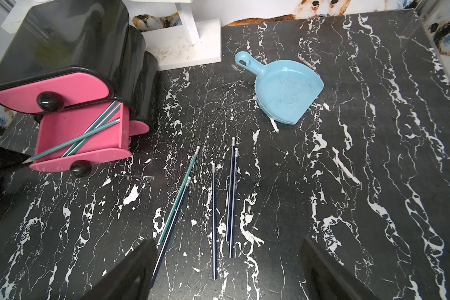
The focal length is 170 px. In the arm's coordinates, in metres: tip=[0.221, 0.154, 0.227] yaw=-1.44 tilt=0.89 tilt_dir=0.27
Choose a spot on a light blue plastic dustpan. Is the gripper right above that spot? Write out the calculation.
Light blue plastic dustpan: pixel (287, 90)
Going straight down, the gripper lands at: (250, 237)
Offset right in the picture ≈ 0.097 m
Offset up in the picture ≈ 0.285 m
Picture right, in the arm's axes = (cos(yaw), sin(yaw)) = (cos(-1.44), sin(-1.44)) = (0.130, -0.991)
Picture up, in the arm's axes = (-sin(yaw), cos(yaw)) = (0.991, 0.130)
Move = offset right × picture right + offset up × picture up = 0.097 × (0.130, -0.991) + 0.285 × (0.991, 0.130) = (0.295, -0.059) m
New position = tip + move = (0.221, 0.154) + (0.295, -0.059) = (0.516, 0.095) m
Length of the move = √(0.295² + (-0.059)²) = 0.301 m
Lined up (within 0.02 m)? 0.301 ≥ 0.02, so no
